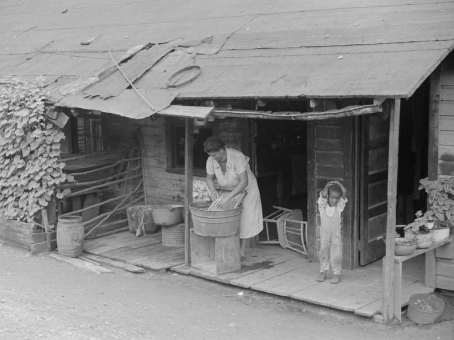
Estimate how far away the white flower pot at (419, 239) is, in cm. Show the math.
Opposite edges: (404, 237), (432, 238)
Physical size: about 31.3 cm
Size in pixels = sqrt((432 - 404)^2 + (238 - 237)^2) = 28 px
Focal length: about 640 px
Depth = focal length * physical size / size in pixels = 640 * 31.3 / 28 = 715.4 cm
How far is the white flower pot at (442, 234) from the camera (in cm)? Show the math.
Opposite edges: (431, 234), (450, 234)
Physical size: about 21.6 cm
Size in pixels = 450 - 431 = 19 px
Depth = focal length * physical size / size in pixels = 640 * 21.6 / 19 = 727.6 cm
